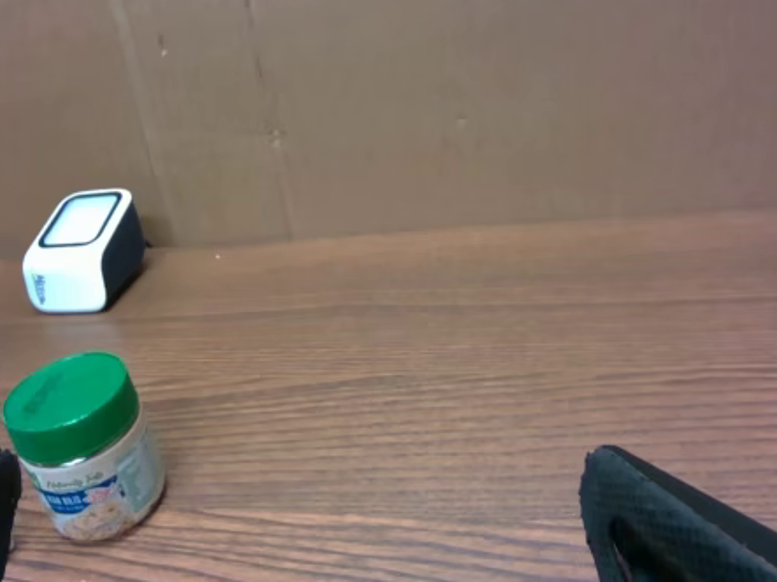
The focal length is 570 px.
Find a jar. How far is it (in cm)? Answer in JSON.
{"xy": [76, 423], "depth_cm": 27.9}
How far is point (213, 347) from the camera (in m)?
0.474
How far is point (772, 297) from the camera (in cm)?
41.8
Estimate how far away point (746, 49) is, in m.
0.496
